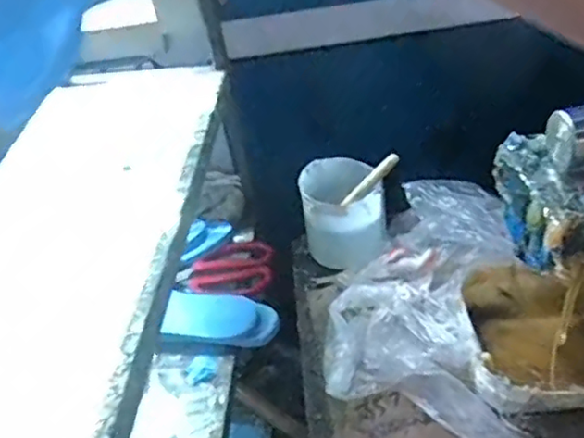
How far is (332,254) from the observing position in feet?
2.35

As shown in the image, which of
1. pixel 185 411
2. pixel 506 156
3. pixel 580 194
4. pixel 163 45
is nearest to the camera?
pixel 580 194

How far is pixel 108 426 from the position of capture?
36.0 cm

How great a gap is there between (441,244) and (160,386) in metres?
0.32

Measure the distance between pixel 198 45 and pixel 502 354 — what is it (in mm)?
489

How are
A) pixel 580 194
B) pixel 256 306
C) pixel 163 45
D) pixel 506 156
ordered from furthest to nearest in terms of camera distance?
pixel 163 45, pixel 256 306, pixel 506 156, pixel 580 194

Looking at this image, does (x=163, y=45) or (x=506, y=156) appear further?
(x=163, y=45)

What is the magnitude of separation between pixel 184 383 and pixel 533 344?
0.34 metres

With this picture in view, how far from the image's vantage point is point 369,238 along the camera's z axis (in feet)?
2.32

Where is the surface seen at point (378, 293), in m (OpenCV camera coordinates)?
(0.079, 0.068, 0.571)

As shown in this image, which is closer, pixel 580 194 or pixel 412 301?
pixel 580 194

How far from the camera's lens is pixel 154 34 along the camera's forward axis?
758 millimetres

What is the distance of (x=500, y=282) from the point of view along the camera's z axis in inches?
23.35

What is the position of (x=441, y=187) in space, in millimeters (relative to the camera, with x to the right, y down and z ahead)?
(160, -33, 671)

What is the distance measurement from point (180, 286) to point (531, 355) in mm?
386

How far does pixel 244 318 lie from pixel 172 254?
191mm

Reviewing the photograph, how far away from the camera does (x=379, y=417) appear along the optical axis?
0.65 m

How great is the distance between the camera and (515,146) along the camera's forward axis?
47.3cm

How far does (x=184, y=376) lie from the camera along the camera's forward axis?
2.104ft

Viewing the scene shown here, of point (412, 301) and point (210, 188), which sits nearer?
point (412, 301)

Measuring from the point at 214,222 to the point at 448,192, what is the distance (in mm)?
291

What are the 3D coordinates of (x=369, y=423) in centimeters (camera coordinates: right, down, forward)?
(8.2, 21.6, 65.1)

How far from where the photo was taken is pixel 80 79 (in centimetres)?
75.0
